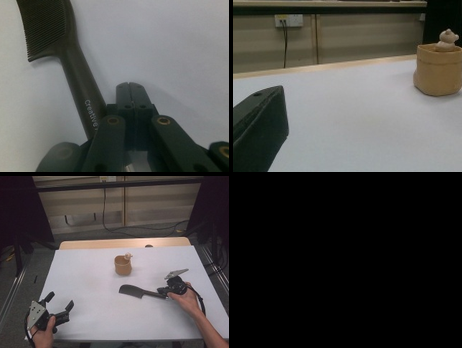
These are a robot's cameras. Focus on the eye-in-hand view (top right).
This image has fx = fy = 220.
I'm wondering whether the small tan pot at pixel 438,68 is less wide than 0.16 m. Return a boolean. True
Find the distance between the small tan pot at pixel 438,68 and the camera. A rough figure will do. 0.37 m
